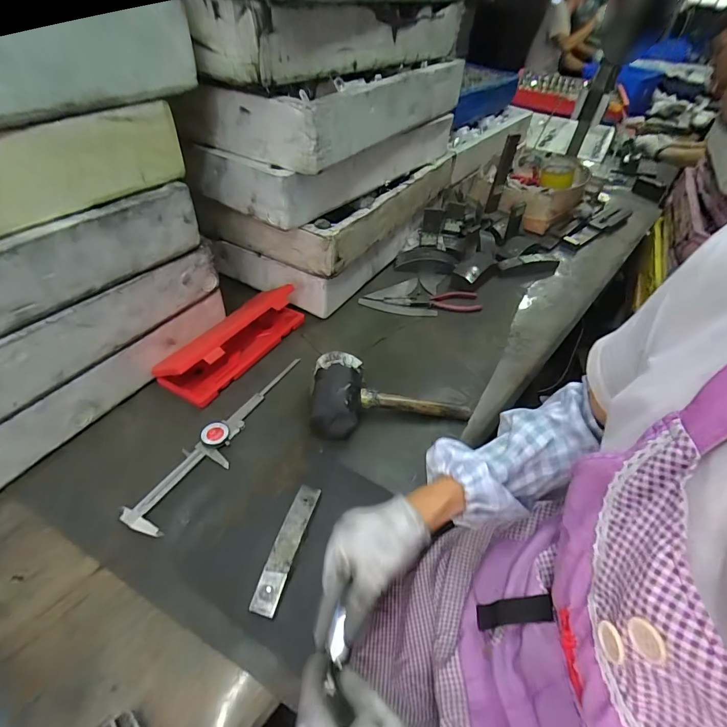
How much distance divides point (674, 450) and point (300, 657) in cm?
38.1

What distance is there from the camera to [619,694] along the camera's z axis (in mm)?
220

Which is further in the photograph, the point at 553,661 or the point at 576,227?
the point at 576,227

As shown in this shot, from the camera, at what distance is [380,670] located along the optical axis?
0.53 m

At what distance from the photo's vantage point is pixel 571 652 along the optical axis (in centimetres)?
27.1

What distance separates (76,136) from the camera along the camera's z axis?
0.41 meters

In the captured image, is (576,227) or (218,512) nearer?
(218,512)

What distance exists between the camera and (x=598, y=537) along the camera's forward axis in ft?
0.88

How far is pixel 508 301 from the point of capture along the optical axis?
86.0 centimetres

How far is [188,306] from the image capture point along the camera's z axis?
619 mm

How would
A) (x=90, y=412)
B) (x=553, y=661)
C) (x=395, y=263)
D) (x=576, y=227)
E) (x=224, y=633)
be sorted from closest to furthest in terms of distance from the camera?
1. (x=553, y=661)
2. (x=224, y=633)
3. (x=90, y=412)
4. (x=395, y=263)
5. (x=576, y=227)

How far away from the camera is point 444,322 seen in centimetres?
79.0

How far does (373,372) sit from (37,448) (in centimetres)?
46.6

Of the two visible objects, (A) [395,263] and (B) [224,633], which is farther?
(A) [395,263]

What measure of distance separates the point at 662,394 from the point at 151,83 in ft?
1.88

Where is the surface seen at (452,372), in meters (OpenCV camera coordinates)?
(0.155, 0.016, 0.692)

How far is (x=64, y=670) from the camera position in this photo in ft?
1.22

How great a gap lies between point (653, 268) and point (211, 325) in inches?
53.21

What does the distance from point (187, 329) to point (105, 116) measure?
302 millimetres

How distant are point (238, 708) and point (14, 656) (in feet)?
0.71

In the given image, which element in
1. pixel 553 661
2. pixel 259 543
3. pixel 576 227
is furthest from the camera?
pixel 576 227

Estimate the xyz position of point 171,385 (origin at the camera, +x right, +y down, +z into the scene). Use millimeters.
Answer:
(-292, 33, 605)

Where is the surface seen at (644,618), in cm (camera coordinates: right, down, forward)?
(13.8, 12.5, 19.6)
